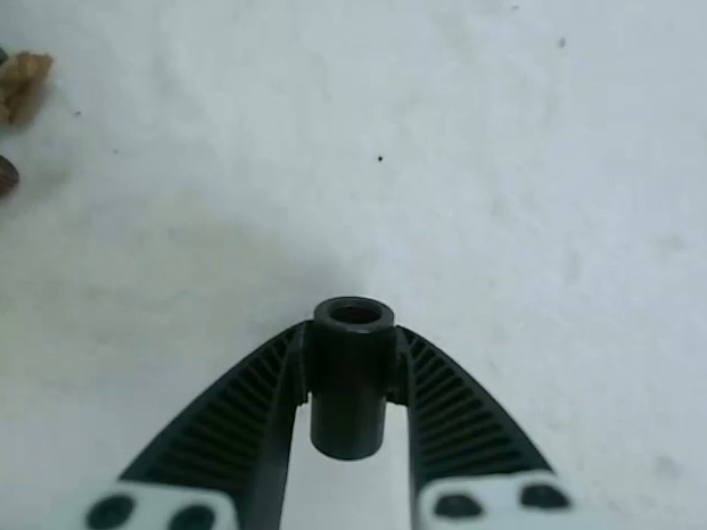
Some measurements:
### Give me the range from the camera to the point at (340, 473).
about 0.152 metres

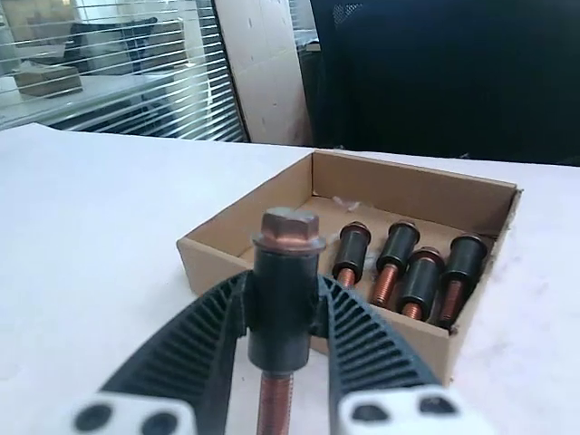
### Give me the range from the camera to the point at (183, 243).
about 0.236 metres

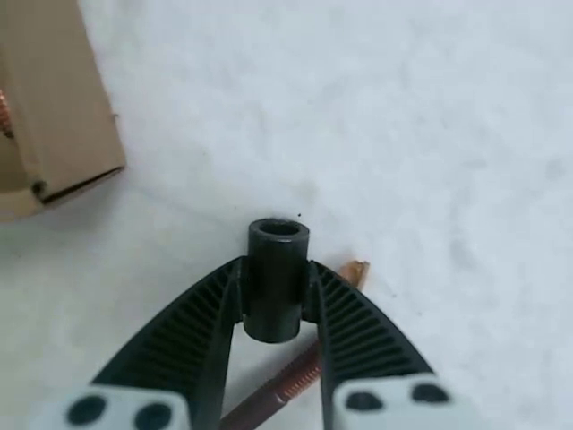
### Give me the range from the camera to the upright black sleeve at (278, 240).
about 0.124 metres

